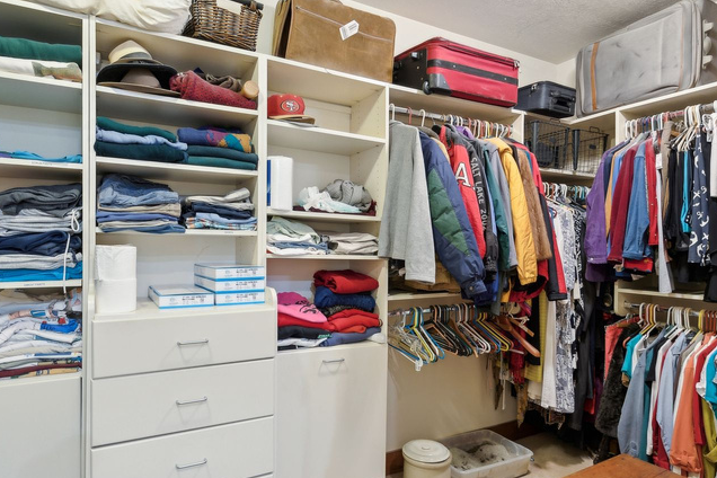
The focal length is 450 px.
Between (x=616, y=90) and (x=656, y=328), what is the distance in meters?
1.31

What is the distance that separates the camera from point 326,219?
2.16m

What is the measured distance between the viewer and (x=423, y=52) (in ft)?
7.47

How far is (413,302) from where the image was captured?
2585 millimetres

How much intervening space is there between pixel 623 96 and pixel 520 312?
1311 millimetres

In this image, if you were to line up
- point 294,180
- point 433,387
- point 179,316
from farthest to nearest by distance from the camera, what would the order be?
point 433,387, point 294,180, point 179,316

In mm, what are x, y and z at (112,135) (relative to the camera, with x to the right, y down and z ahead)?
(-880, -363, 1580)

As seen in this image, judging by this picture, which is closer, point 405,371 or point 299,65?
point 299,65

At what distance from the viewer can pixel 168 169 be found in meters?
1.66

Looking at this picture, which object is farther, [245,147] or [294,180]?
[294,180]

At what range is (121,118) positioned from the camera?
6.19 feet

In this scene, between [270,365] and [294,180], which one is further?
[294,180]

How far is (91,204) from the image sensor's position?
5.07ft

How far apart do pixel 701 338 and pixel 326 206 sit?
6.21 feet

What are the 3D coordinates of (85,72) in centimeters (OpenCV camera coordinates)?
(-95, -57, 153)

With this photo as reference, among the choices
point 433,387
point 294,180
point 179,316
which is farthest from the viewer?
point 433,387

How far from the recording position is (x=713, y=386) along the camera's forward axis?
6.73ft

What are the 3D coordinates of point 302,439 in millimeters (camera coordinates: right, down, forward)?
(-246, 864, 1903)

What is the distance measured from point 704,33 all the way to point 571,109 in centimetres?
70

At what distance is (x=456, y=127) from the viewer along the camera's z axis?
240 cm

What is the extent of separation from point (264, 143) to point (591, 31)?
2.17 metres

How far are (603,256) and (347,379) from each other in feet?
4.82

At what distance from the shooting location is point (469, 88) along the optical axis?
7.62 feet
